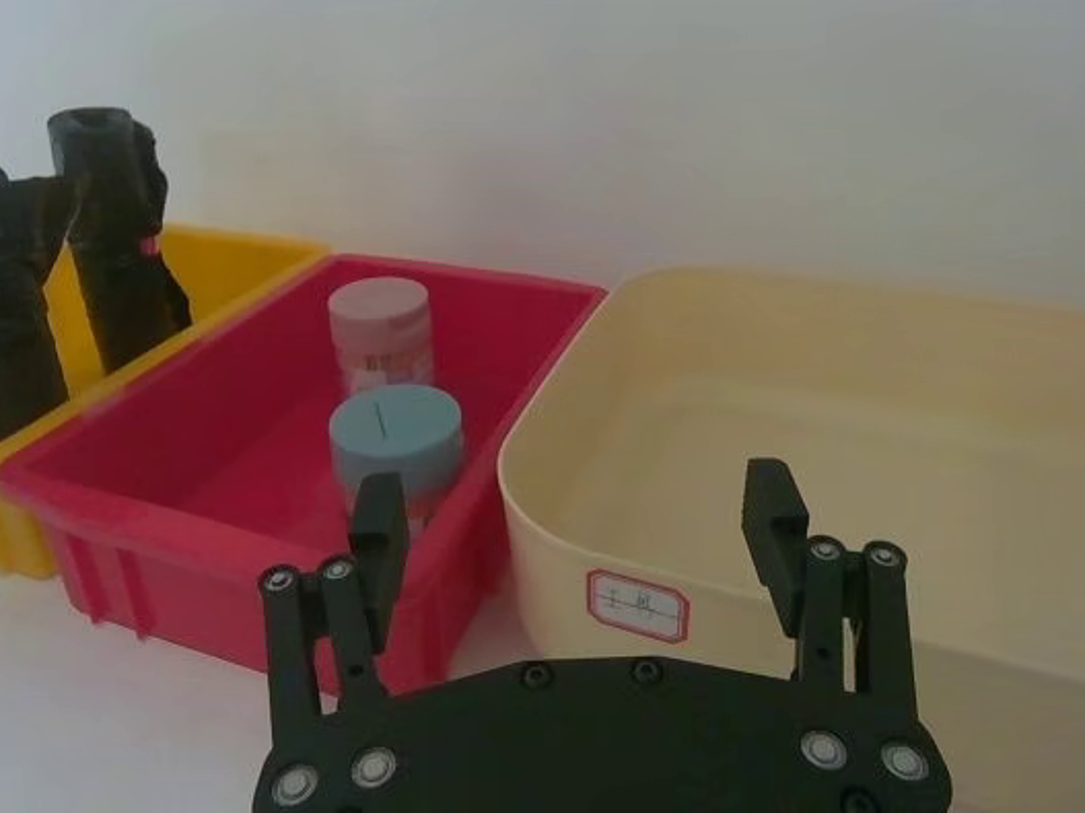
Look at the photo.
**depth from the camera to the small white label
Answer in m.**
0.242 m

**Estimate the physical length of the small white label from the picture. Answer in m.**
0.032 m

